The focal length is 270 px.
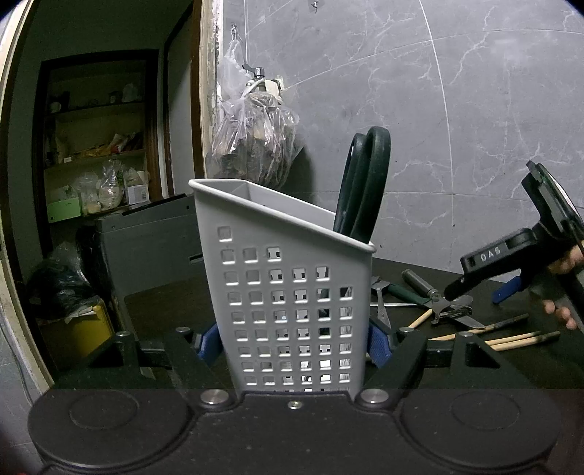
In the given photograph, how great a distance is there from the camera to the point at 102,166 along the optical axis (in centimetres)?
147.9

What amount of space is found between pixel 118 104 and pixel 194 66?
1.20 m

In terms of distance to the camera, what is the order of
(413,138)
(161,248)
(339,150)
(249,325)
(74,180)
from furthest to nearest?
1. (74,180)
2. (161,248)
3. (339,150)
4. (413,138)
5. (249,325)

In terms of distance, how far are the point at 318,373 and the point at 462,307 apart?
0.888ft

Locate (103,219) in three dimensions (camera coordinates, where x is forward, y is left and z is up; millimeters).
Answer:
(861, 741, 128)

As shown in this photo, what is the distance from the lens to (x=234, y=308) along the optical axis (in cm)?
10.7

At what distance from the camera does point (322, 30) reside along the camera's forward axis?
1.678 ft

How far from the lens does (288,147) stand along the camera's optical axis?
0.56 m

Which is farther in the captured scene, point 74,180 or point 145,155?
point 145,155

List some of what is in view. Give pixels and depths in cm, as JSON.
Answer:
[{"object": "caddy", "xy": [288, 292], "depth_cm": 10.3}]

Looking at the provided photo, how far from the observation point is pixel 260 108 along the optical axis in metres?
0.55

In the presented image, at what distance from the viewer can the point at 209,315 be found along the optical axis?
36.6 centimetres

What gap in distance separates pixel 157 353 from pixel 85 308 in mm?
1552

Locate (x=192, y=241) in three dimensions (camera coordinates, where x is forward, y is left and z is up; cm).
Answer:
(113.2, 45.1, 4.9)

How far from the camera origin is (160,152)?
1.66 m

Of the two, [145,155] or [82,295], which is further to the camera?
[145,155]

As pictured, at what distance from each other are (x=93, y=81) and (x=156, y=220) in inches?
57.16

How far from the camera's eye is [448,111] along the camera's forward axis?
378 millimetres
